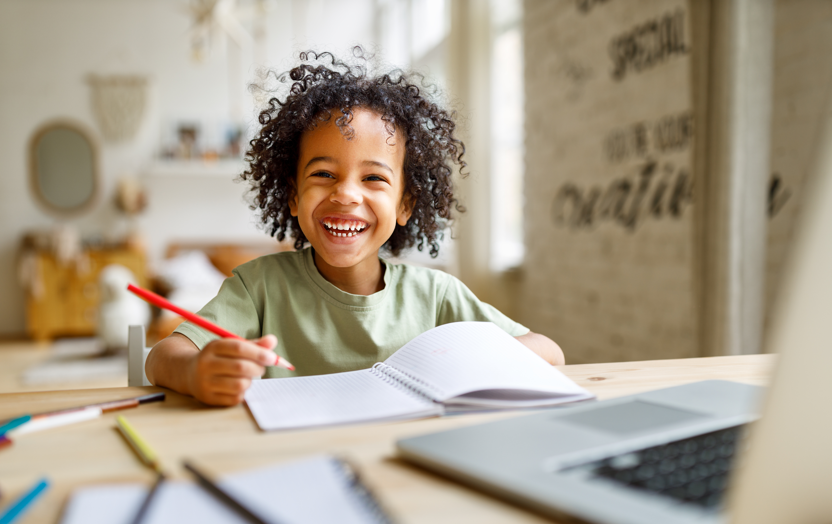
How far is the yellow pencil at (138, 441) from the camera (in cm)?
47.9
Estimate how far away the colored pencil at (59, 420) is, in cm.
55.2
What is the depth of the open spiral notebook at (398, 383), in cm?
63.2
